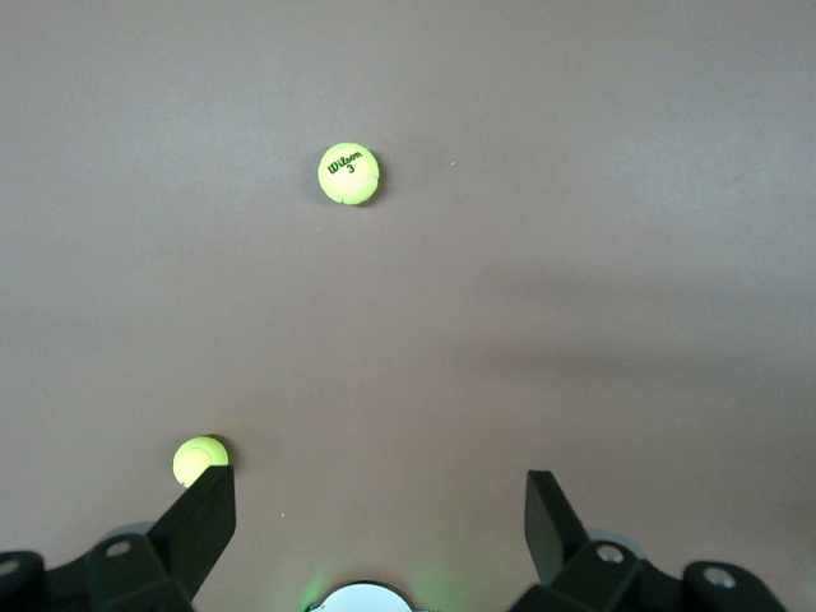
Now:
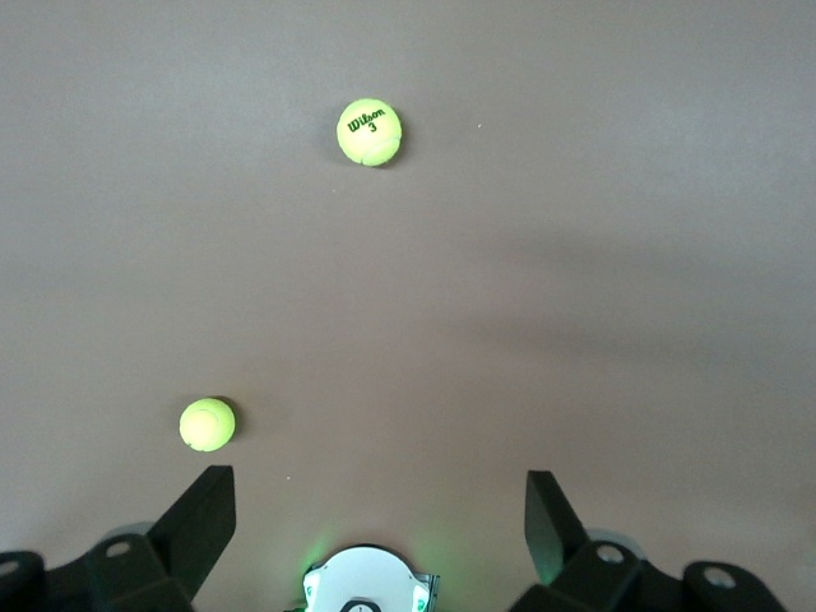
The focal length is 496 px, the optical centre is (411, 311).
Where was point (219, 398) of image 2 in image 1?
[212, 436]
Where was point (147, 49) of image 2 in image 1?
[140, 106]
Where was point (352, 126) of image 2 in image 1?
[331, 169]
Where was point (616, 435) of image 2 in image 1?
[606, 456]
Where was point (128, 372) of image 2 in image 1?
[122, 414]
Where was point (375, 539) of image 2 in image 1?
[372, 576]
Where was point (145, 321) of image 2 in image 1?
[139, 363]
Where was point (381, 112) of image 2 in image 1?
[359, 155]
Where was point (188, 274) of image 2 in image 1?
[180, 315]
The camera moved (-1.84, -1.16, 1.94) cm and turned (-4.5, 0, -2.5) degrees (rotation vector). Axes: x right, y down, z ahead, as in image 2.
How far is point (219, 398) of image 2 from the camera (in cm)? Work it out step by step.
Same point in image 1: (212, 436)
Lens distortion: small
Corrected for the turn = (212, 436) rotated by (4.5, 0, 2.5) degrees = (211, 387)
Parallax in y = 387 - 398 = -11 px
Pixels from centre = 387 - 311 = 76 px
Depth = (focal length × move down - pixels from centre × move ahead) / parallax = (496 × (-1.16) - 76 × 1.94) / (-11) = (-575.36 - 147.44) / (-11) = -722.8 / (-11) = 65.7 cm
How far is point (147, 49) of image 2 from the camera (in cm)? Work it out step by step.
Same point in image 1: (140, 106)
Lens distortion: small
Corrected for the turn = (140, 106) rotated by (4.5, 0, 2.5) degrees = (140, 46)
Parallax in x = 140 - 147 = -7 px, too small to triangulate
Depth ≈ 54.7 cm
